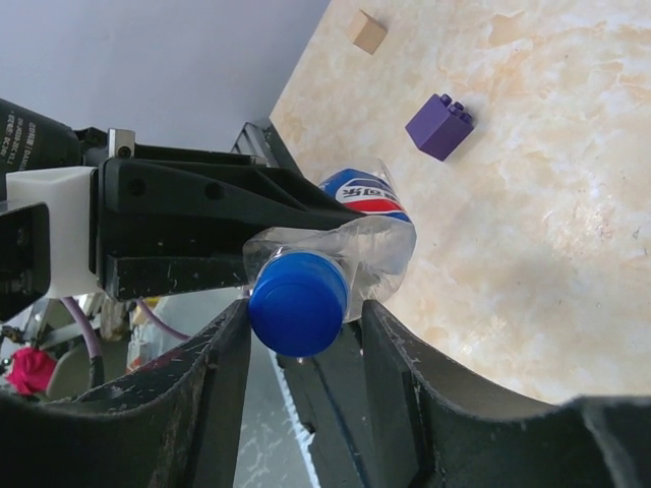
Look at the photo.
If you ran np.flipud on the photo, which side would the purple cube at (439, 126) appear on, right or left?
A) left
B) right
B)
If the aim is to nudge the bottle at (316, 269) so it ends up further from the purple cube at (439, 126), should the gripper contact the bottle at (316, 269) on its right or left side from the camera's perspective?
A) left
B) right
B)
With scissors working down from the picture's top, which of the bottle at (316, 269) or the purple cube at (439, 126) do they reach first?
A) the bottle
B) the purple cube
B)
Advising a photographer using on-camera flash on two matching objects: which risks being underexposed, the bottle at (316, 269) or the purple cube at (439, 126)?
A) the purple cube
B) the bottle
A)
